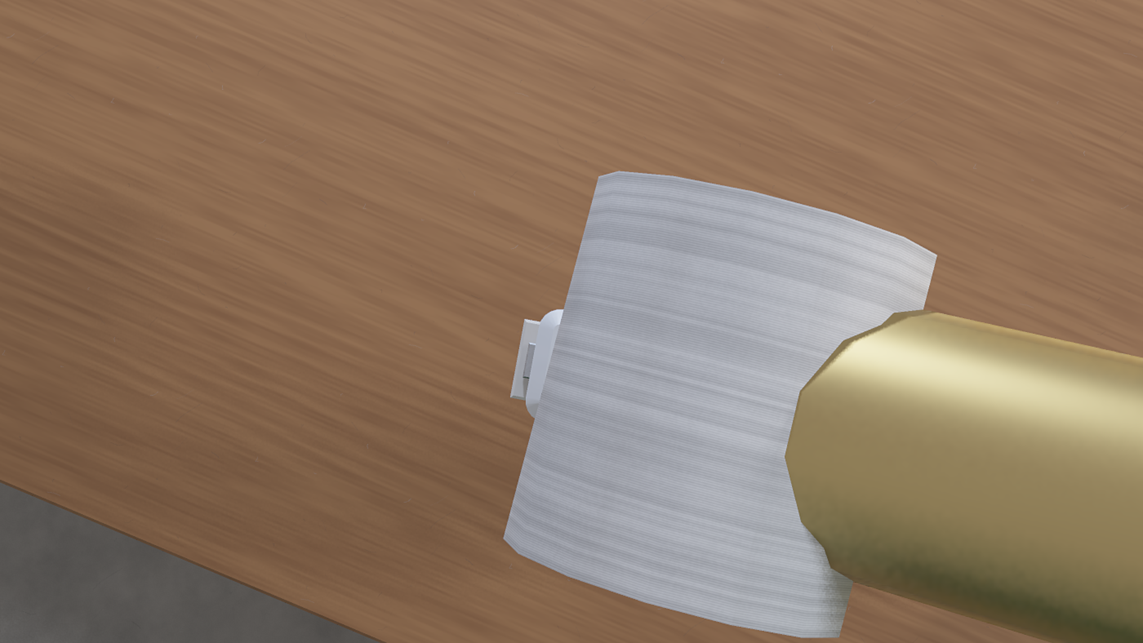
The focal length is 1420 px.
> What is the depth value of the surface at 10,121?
83.4 centimeters
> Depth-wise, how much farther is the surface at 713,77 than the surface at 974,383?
55.1 centimeters
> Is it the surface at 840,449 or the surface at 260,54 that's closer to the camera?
The surface at 840,449
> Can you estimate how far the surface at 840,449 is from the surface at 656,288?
5.1 centimeters
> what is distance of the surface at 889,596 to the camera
82.8 centimeters
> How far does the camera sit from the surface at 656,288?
30.0 centimeters
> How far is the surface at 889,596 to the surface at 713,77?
32.0 centimeters
